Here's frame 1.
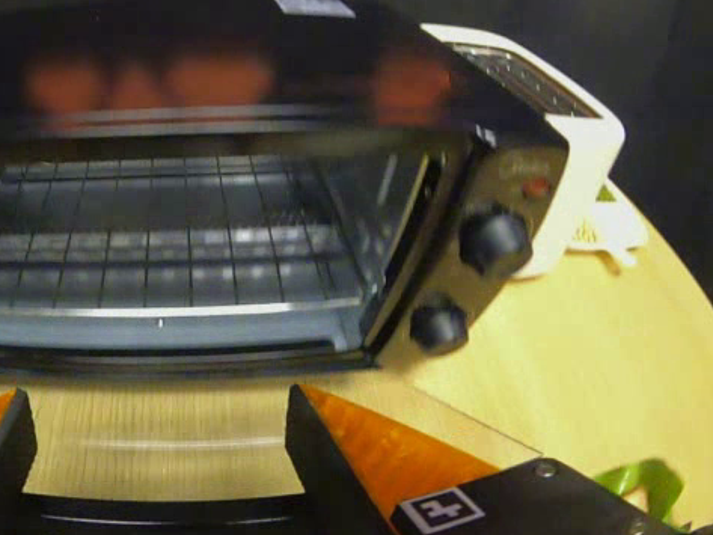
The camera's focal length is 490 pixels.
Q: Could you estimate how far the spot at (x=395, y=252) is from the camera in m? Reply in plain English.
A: From where the picture was taken, the spot at (x=395, y=252) is about 0.241 m away.
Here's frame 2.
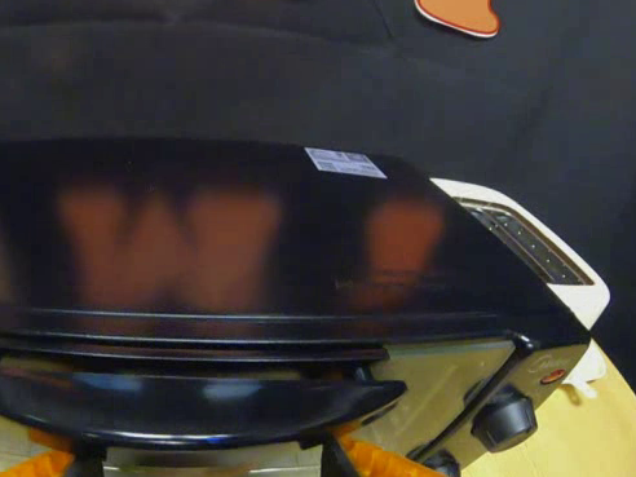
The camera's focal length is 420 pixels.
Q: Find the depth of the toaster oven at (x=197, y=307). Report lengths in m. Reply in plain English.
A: Judging by eye, the toaster oven at (x=197, y=307) is 0.115 m from the camera.
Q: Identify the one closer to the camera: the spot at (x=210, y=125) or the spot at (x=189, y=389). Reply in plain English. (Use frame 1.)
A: Of the spot at (x=210, y=125) and the spot at (x=189, y=389), the shallower in depth is the spot at (x=210, y=125).
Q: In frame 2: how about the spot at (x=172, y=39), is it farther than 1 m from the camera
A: no
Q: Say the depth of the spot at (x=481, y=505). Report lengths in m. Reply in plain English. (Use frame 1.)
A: The camera is separated from the spot at (x=481, y=505) by 0.086 m.
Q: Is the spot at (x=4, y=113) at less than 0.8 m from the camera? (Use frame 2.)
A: yes
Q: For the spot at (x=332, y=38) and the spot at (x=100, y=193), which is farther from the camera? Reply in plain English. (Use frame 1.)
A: Checking the spot at (x=332, y=38) against the spot at (x=100, y=193), the farther from the camera turns out to be the spot at (x=100, y=193).
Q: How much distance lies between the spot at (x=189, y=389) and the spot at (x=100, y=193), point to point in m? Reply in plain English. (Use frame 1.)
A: distance from the spot at (x=189, y=389) to the spot at (x=100, y=193) is roughly 0.161 m
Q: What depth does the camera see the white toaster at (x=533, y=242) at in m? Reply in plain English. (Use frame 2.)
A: The z-distance from the camera to the white toaster at (x=533, y=242) is 0.338 m.
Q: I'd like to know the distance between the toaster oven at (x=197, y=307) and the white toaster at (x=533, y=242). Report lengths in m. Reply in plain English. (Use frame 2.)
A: The toaster oven at (x=197, y=307) and the white toaster at (x=533, y=242) are 0.317 m apart.
